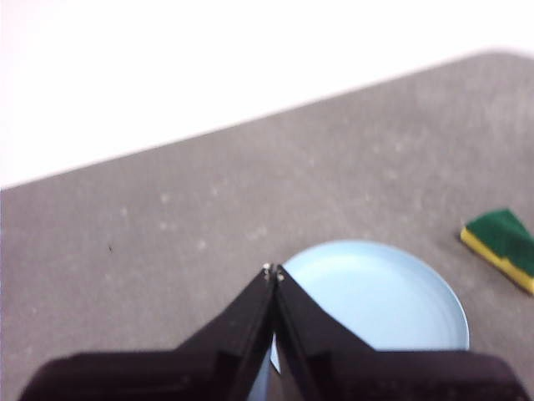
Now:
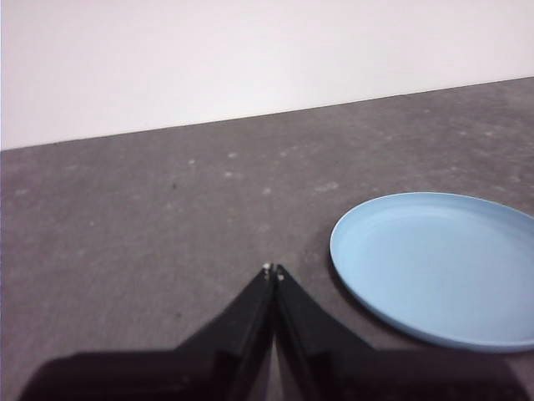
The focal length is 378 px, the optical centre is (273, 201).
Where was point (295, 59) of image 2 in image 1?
[216, 79]
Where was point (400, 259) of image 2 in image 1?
hidden
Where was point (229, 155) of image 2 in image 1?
[162, 199]
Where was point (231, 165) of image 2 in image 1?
[165, 213]
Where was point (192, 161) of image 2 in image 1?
[125, 211]
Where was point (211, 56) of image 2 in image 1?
[128, 88]
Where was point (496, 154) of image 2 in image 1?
[403, 176]
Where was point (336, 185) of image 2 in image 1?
[266, 229]
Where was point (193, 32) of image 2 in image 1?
[105, 68]
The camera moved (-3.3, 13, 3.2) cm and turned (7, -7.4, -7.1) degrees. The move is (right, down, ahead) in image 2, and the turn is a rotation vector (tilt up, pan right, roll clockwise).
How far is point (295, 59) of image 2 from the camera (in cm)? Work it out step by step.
In image 1: (216, 79)
Lens distortion: small
Without the rotation = (216, 79) rotated by (-7, 7.4, 7.1) degrees = (278, 126)
Disparity in y = 126 − 59 = 67 px
Pixels from centre = 126 − 201 = -75 px
Depth = (focal length × move down − pixels from centre × move ahead) ÷ disparity = (378 × 13 − (-75) × 3.2) ÷ 67 = (4914 − (-240)) ÷ 67 = 5154 ÷ 67 = 76.9 cm
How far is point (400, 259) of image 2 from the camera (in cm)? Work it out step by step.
In image 1: hidden, so can't triangulate
Depth by eye ≈ 34.7 cm
